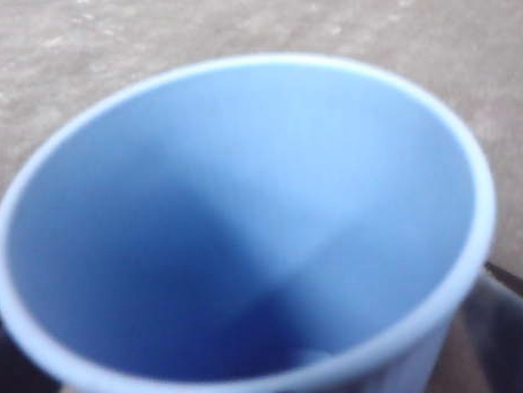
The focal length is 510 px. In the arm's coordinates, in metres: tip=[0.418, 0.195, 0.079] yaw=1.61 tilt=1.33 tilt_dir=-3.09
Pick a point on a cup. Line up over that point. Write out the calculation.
Cup: at (246, 233)
Spot straight below the gripper: (285, 363)
Gap right in the picture ≈ -0.009 m
Gap up in the picture ≈ 0.008 m
Picture right, in the arm's axes = (cos(yaw), sin(yaw)) = (cos(1.61), sin(1.61)) = (-0.039, 0.999)
Picture up, in the arm's axes = (-sin(yaw), cos(yaw)) = (-0.999, -0.039)
Move = gap right × picture right + gap up × picture up = -0.009 × (-0.039, 0.999) + 0.008 × (-0.999, -0.039) = (-0.008, -0.009) m
New position = tip + move = (0.418, 0.195) + (-0.008, -0.009) = (0.410, 0.186) m
Distance to move = √((-0.008)² + (-0.009)²) = 0.012 m
Lined up to begin with (within 0.02 m)? 0.012 < 0.02, so yes
